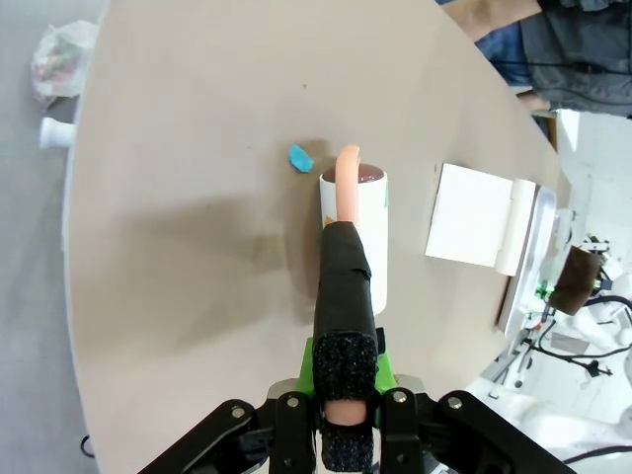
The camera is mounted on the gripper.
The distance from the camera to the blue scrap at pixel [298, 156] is 8.8 in.
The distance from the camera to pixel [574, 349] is 84.7 in.
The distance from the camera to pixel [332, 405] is 4.1 in.
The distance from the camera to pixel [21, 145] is 25.7 in.
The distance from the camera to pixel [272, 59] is 7.6 in.
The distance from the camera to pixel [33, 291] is 29.7 in.
